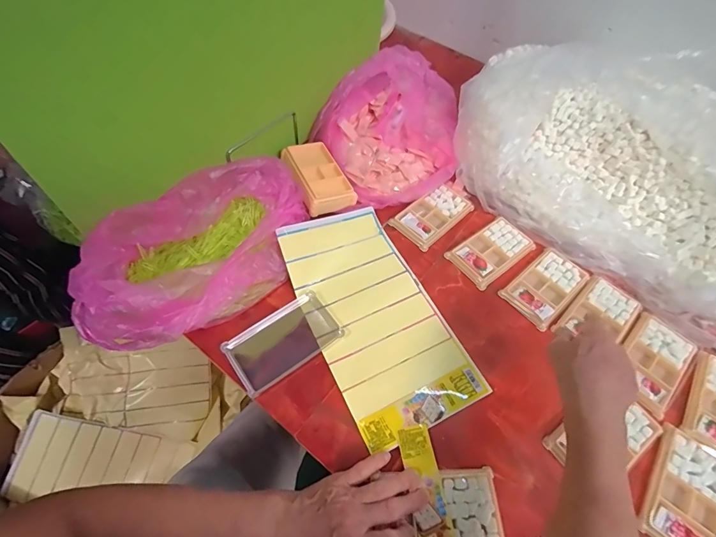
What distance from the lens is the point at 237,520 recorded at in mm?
359

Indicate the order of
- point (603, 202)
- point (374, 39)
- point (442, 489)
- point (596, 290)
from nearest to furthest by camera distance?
point (442, 489), point (596, 290), point (603, 202), point (374, 39)

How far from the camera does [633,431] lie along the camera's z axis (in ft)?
1.495

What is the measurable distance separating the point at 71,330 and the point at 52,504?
2.305 ft

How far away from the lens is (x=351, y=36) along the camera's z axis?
0.626m

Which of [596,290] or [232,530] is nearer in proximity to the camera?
[232,530]

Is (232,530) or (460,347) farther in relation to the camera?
(460,347)

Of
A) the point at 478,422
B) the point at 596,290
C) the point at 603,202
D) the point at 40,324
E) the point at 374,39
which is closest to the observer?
the point at 478,422

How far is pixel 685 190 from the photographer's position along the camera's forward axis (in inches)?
23.65

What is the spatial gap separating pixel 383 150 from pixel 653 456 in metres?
0.597

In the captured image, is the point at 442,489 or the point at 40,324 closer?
the point at 442,489

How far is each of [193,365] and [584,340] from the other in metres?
0.811

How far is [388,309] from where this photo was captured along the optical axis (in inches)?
21.06

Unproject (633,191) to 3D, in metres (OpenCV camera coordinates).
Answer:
(0.463, -0.129, 0.620)

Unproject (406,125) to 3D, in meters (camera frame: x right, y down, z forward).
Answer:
(0.093, -0.273, 0.705)

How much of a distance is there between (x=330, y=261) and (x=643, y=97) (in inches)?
23.38

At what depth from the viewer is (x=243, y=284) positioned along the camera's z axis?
509 mm

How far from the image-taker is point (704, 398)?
48.3cm

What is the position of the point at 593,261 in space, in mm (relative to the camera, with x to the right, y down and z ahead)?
(369, -12, 580)

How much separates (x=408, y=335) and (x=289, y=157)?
35.7 cm

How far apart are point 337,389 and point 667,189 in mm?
621

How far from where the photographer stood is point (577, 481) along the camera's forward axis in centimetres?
30.3

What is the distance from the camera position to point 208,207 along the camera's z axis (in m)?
0.571
